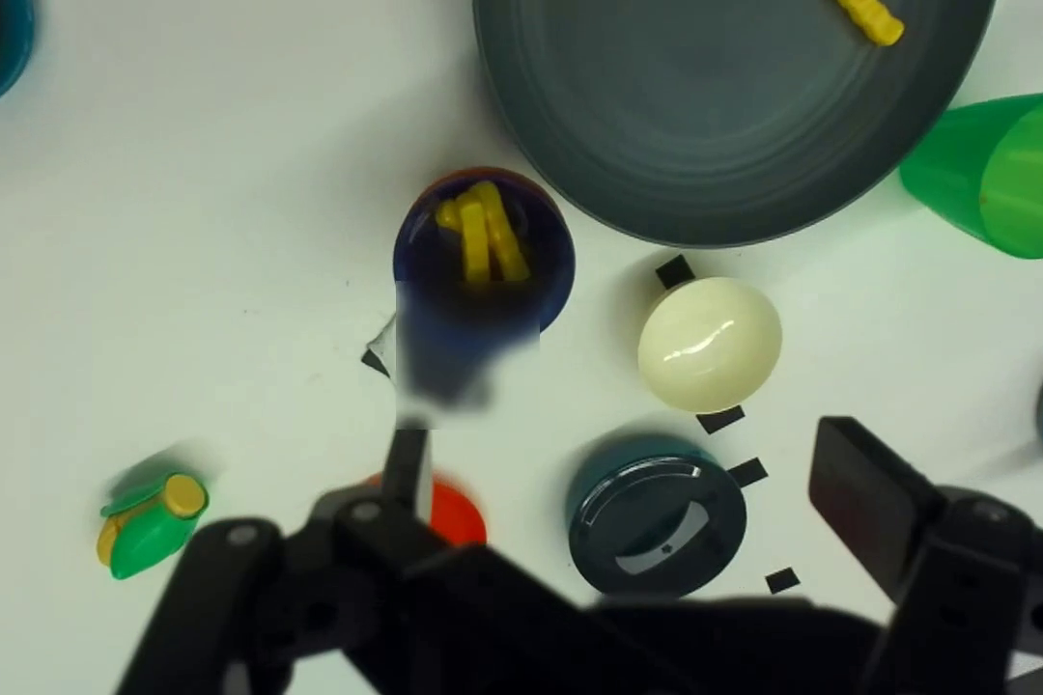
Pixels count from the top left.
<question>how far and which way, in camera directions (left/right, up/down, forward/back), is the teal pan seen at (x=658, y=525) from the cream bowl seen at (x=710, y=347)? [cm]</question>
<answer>2.3 cm left, 11.2 cm down and 3.1 cm forward</answer>
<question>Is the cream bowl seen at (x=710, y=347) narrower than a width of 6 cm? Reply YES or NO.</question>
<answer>NO</answer>
